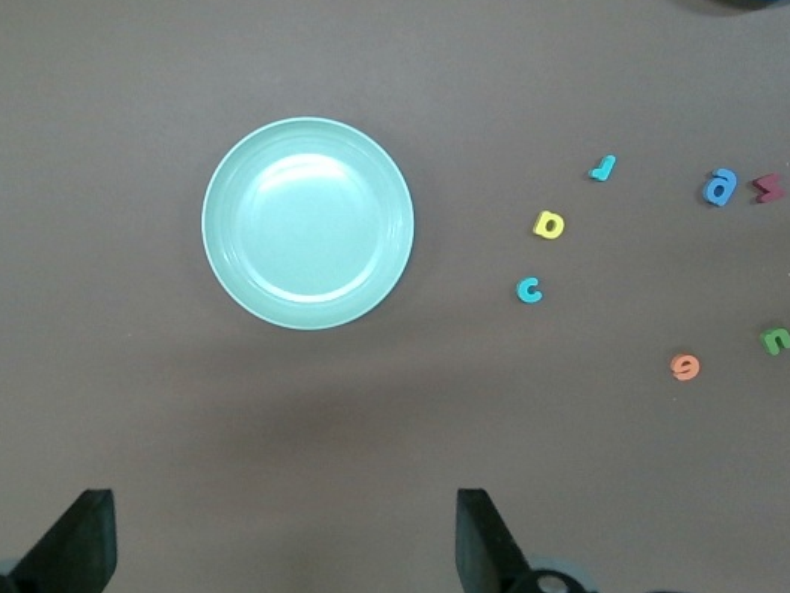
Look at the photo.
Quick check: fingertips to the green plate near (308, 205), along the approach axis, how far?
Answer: 402 mm
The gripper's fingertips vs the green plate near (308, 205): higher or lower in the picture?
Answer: Lower
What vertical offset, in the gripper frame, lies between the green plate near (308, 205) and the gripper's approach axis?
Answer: Up 102 mm
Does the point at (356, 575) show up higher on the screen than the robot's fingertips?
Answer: No
